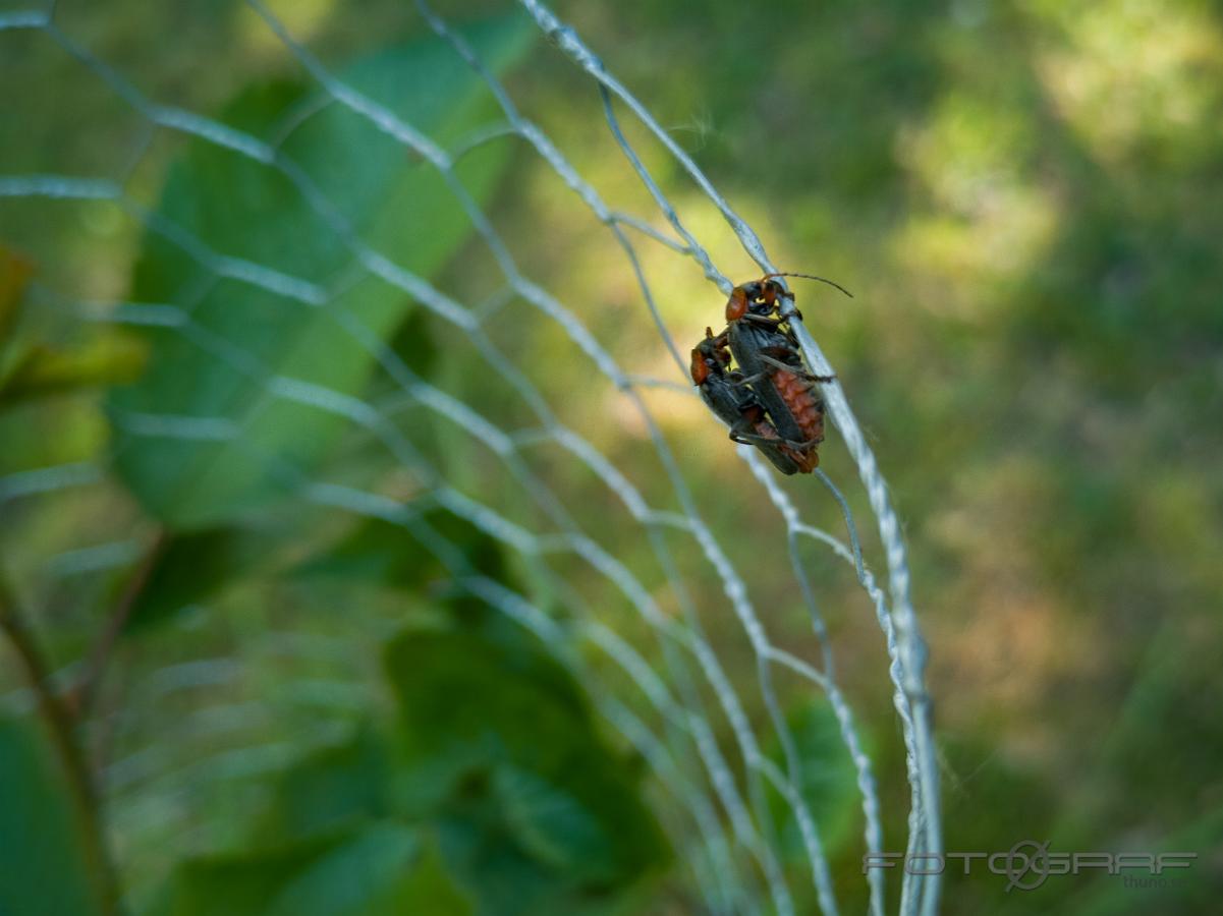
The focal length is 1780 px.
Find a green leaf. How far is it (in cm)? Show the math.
Pixel: (303, 252)
Endpoints: (146, 505), (491, 21)
Size in the image = sqrt((491 - 146)**2 + (505 - 21)**2) = 594 px
Physical size ~ 6.9 cm
Depth = focal length * physical size / size in the image = 1780 * 6.9 / 594 = 20.7 cm
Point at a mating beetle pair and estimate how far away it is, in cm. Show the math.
Pixel: (762, 380)
Endpoints: (737, 286), (791, 472)
Size in the image = sqrt((791 - 737)**2 + (472 - 286)**2) = 194 px
Physical size ~ 1.4 cm
Depth = focal length * physical size / size in the image = 1780 * 1.4 / 194 = 12.8 cm
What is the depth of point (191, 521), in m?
0.205
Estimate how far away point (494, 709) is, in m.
0.196
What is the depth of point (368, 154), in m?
0.209
